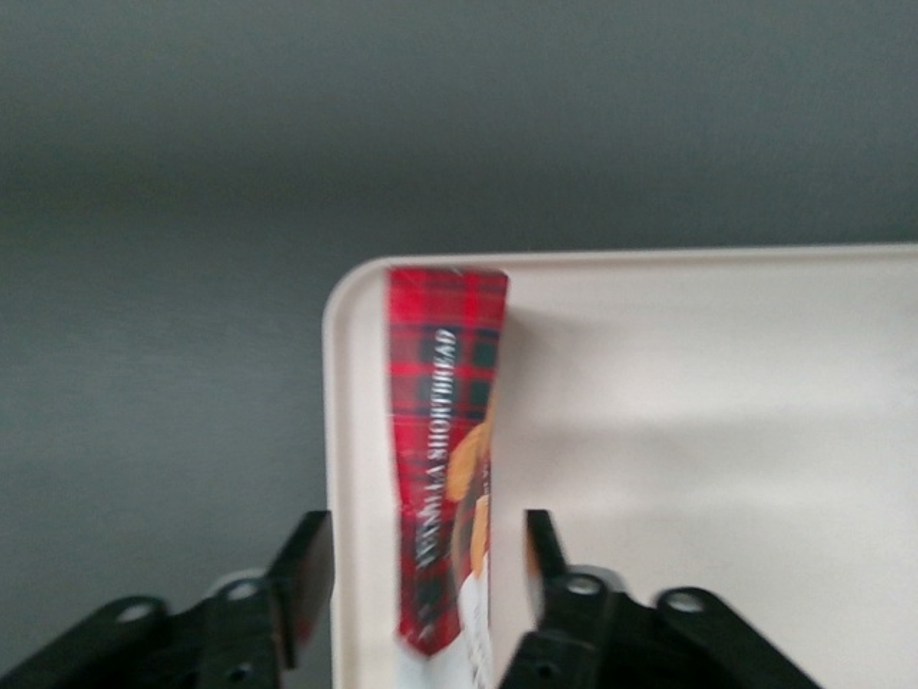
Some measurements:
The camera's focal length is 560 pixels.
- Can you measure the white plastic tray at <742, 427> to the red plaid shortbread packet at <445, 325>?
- About 0.207 meters.
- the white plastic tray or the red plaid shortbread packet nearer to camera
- The red plaid shortbread packet.
